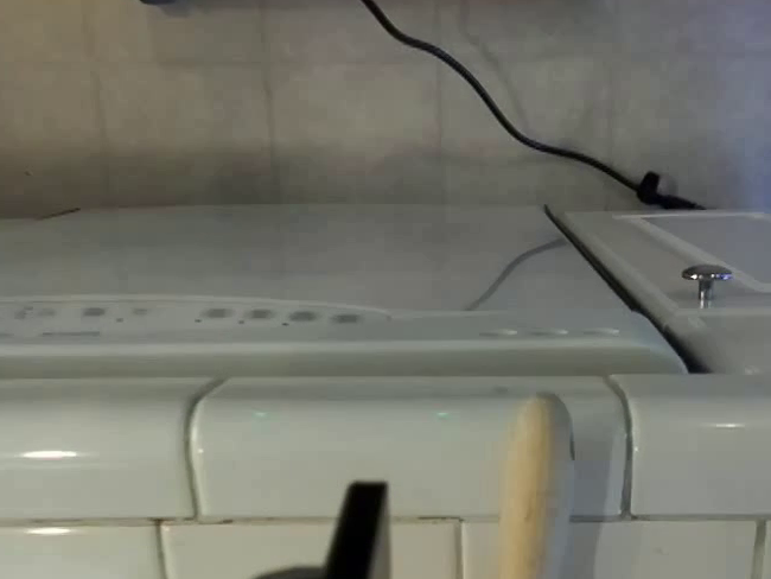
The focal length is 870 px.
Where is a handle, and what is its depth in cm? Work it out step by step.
Position in the image: (536, 468)
Opposite edges: (500, 524), (566, 528)
Apparent size = √((566 − 500)² + (528 − 524)²) = 66 px
Actual size ≈ 2.2 cm
Distance from the camera = focal length × actual size / apparent size = 870 × 2.2 / 66 = 29.0 cm
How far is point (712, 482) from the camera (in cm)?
31.6
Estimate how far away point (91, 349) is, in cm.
38.1
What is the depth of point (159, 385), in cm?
33.3
